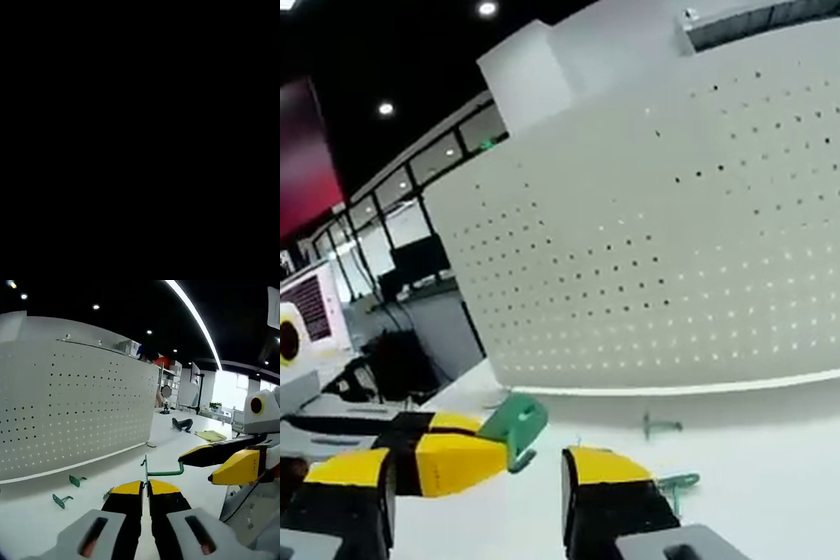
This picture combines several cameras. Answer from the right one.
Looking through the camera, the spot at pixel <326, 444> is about 12 centimetres away.
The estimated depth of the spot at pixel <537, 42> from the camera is 239 centimetres.
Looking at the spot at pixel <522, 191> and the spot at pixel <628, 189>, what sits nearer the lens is the spot at pixel <628, 189>.
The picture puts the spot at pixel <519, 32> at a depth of 242 centimetres.
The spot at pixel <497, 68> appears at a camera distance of 262 centimetres.
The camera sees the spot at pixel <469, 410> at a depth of 56 centimetres.
